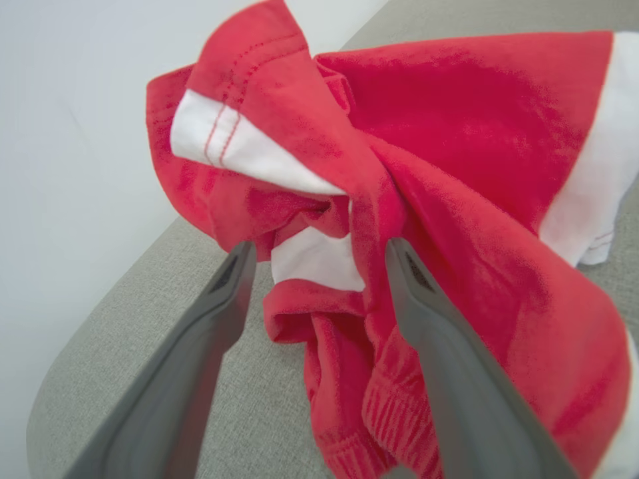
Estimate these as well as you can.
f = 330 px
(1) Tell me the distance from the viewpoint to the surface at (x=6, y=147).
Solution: 11.0 inches or so.
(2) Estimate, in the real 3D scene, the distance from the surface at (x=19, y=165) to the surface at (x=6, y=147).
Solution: Roughly 0.8 inches in a straight line.
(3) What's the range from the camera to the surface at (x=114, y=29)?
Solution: The depth is 12.7 inches.
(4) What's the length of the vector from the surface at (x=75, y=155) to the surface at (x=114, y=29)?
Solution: About 5.4 inches apart.
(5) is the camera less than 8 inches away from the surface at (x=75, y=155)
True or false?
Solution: false
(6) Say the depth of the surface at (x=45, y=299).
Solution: About 13.6 inches from the camera.
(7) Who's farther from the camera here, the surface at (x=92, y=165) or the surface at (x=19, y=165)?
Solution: the surface at (x=92, y=165)
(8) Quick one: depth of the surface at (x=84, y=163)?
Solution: It's 13.3 inches away.
